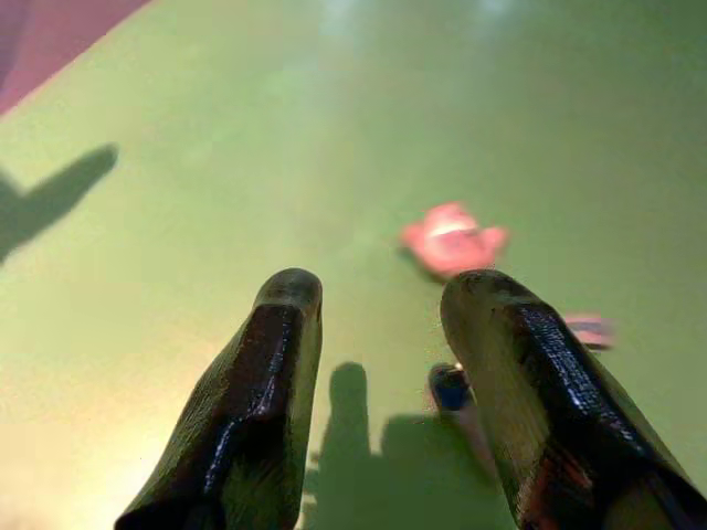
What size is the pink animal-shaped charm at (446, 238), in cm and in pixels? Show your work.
True span: about 4.0 cm
Edge pixels: (419, 223), (493, 265)
Span in pixels = sqrt((493 - 419)^2 + (265 - 223)^2) = 85 px
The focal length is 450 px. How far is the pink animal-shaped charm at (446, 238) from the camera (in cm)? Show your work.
Depth = focal length * true span / span in pixels = 450 * 4.0 / 85 = 21.2 cm
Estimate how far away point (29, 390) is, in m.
0.161
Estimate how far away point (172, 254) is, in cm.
19.8
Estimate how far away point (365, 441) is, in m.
0.170
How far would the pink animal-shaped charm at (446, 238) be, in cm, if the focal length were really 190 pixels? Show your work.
Depth = focal length * true span / span in pixels = 190 * 4.0 / 85 = 8.9 cm
